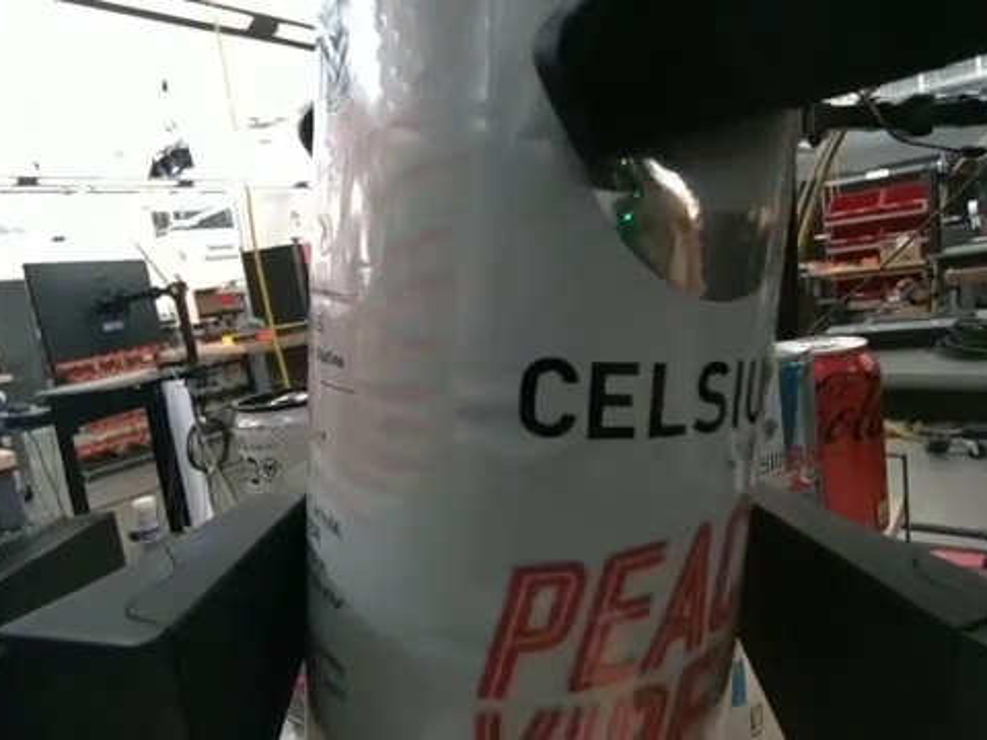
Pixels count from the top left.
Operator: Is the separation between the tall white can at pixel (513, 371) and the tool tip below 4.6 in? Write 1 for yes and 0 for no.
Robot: 1
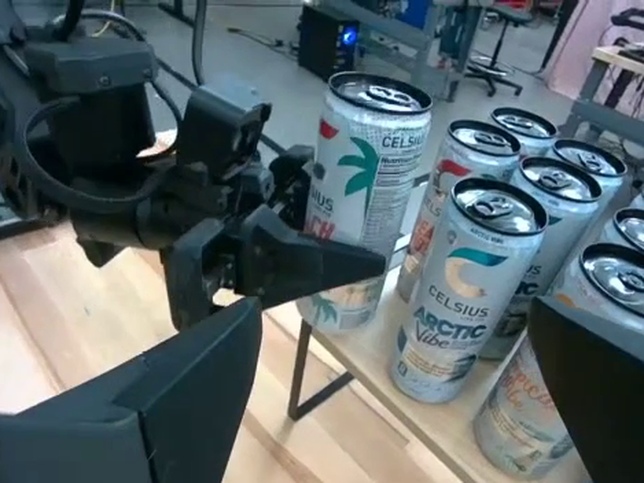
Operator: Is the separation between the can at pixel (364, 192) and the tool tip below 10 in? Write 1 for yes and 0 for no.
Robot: 1
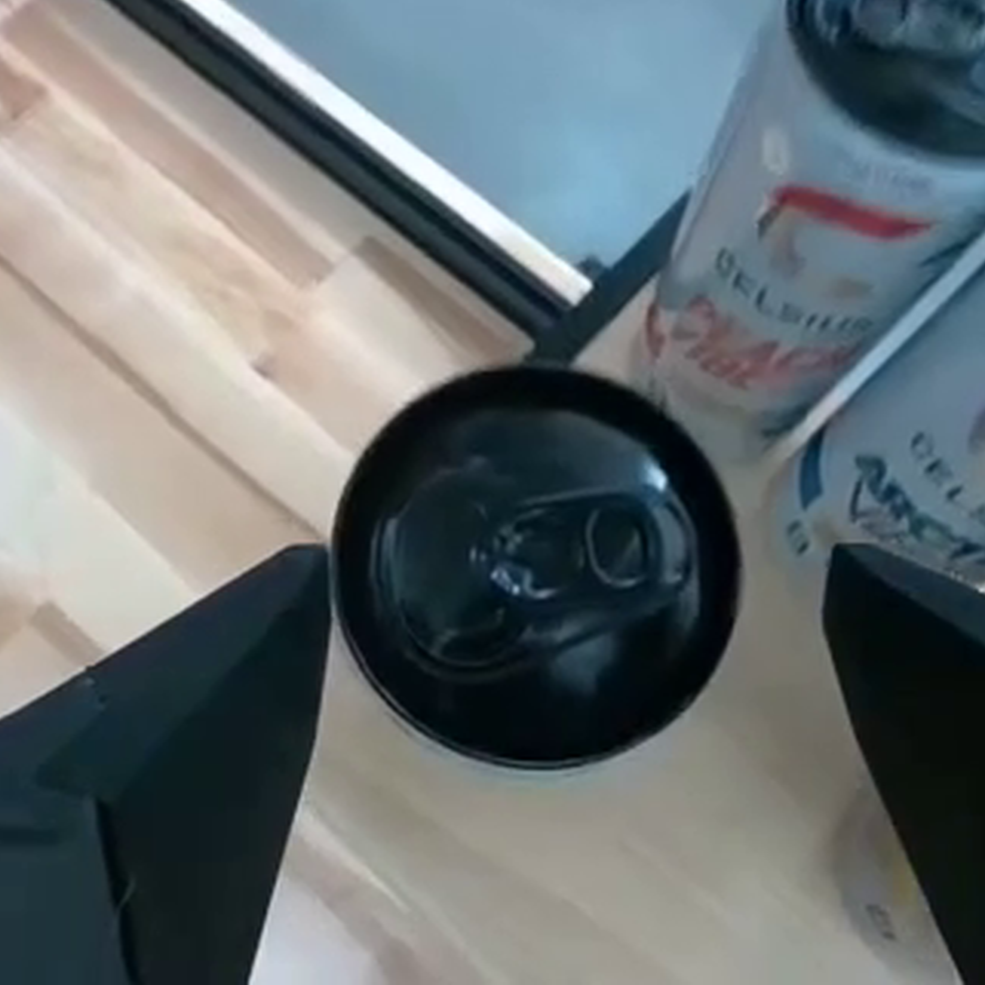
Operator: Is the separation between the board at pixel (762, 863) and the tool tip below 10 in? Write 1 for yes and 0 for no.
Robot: 1
